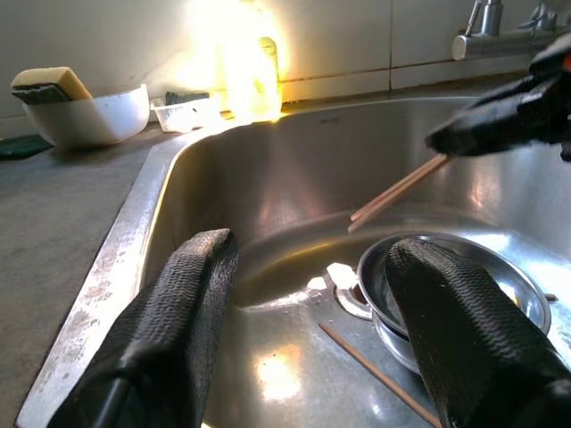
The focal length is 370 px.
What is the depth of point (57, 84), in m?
0.363
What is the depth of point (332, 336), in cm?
39.3
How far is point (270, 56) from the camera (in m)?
0.449
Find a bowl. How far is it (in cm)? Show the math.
Pixel: (102, 120)
Endpoints: (85, 99), (93, 146)
Apparent size = sqrt((93 - 85)^2 + (146 - 99)^2) = 48 px
Real size: about 5.3 cm
Depth = focal length * real size / apparent size = 370 * 5.3 / 48 = 40.9 cm
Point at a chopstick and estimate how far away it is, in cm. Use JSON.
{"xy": [337, 339], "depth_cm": 38.7}
